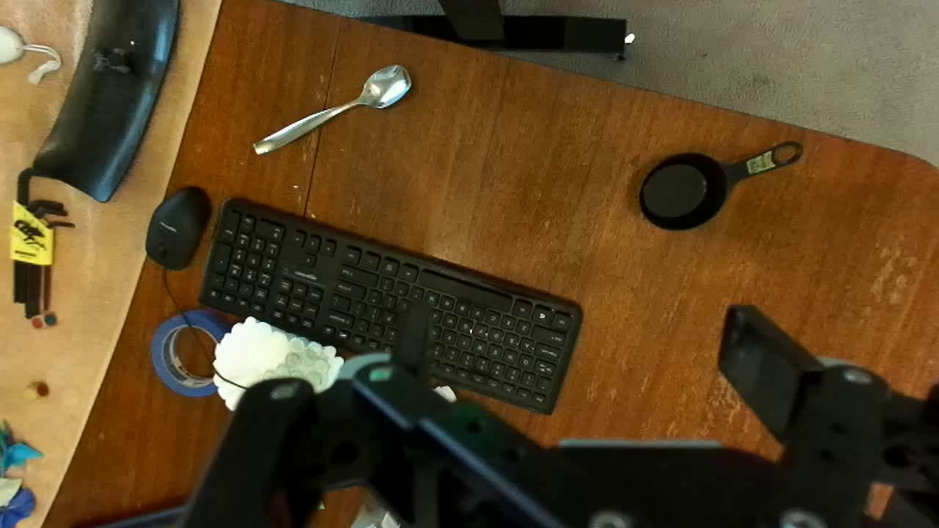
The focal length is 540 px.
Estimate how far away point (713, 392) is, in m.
0.64
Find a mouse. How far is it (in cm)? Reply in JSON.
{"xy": [178, 227], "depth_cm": 64.2}
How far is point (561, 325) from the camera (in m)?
0.63
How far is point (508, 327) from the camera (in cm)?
63.3
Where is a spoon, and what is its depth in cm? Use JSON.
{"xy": [329, 110], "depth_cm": 62.4}
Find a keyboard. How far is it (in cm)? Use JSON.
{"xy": [384, 297], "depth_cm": 64.3}
